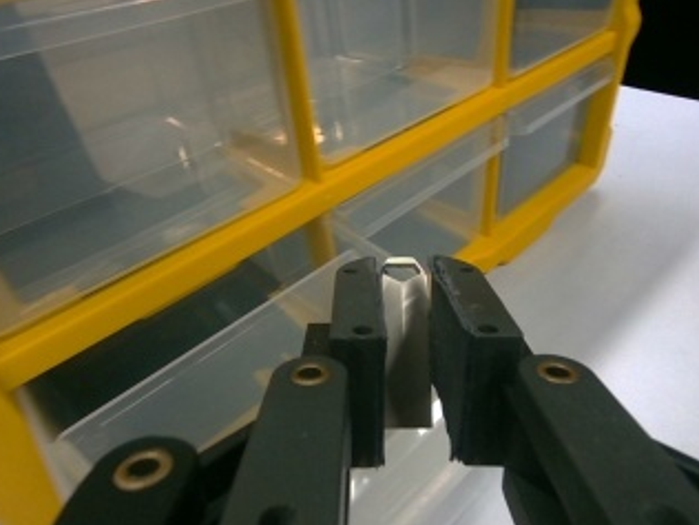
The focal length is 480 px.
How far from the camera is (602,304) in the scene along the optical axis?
0.917ft

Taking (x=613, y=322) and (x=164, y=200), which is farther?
(x=613, y=322)

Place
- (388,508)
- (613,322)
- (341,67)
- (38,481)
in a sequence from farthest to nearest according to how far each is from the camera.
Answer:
(613,322) > (388,508) > (341,67) > (38,481)

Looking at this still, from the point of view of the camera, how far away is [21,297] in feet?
0.445

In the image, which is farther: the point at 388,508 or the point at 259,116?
the point at 388,508

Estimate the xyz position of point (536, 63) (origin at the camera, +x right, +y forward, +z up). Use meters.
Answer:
(0.101, 0.256, 0.108)

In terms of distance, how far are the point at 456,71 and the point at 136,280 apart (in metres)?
0.165

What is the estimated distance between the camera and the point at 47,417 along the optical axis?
14.6 cm

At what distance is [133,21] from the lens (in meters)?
0.125

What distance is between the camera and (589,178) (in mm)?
347

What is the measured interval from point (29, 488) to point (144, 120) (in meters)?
0.116

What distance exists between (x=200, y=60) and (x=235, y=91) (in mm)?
15

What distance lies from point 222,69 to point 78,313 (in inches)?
3.35

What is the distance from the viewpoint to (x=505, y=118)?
25.1 cm

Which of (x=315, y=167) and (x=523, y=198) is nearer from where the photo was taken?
(x=315, y=167)

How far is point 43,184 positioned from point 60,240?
16 millimetres

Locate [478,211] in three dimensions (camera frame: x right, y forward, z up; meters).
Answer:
(0.079, 0.288, 0.031)

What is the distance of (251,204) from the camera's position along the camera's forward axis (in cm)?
17.5

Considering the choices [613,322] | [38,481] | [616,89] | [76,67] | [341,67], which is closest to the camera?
[76,67]

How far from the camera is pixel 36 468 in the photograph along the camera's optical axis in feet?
0.479

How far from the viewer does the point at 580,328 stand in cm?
26.8

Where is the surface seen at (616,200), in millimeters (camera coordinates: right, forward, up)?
(204, 359, 47)

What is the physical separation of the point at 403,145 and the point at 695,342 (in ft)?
0.636
